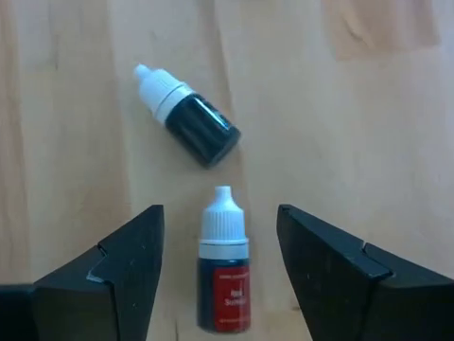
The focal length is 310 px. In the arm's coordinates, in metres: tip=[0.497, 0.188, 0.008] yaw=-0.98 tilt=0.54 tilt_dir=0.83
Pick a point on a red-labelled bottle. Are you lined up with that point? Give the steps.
Red-labelled bottle: at (222, 267)
Where the gripper would land: (227, 222)
Error right in the picture ≈ -0.001 m
Error up in the picture ≈ -0.015 m
Picture right, in the arm's axes = (cos(yaw), sin(yaw)) = (cos(-0.98), sin(-0.98)) = (0.557, -0.830)
Picture up, in the arm's axes = (-sin(yaw), cos(yaw)) = (0.830, 0.557)
Move = error right × picture right + error up × picture up = -0.001 × (0.557, -0.830) + (-0.015) × (0.830, 0.557) = (-0.013, -0.008) m
Target = tip + move = (0.497, 0.188) + (-0.013, -0.008) = (0.484, 0.180) m
Distance to move = √((-0.013)² + (-0.008)²) = 0.015 m
Lined up (within 0.02 m)? 0.015 < 0.02, so yes
